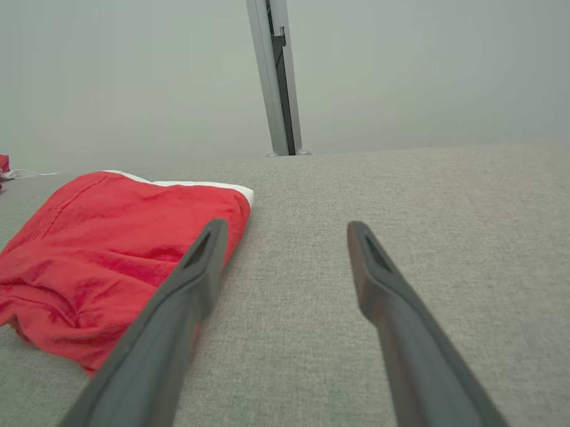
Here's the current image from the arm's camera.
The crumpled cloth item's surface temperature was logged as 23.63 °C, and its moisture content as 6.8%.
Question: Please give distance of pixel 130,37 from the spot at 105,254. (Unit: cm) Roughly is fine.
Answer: 62

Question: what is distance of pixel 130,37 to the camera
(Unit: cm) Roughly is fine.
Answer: 63

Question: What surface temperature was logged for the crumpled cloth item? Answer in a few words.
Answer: 23.63 °C

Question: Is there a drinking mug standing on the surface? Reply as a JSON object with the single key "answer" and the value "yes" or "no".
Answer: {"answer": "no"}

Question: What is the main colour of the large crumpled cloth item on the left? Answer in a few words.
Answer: Bright red

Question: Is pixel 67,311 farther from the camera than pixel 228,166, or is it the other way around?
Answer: pixel 228,166

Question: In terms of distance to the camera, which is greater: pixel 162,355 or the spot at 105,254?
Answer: spot at 105,254

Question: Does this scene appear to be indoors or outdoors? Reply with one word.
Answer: Indoors

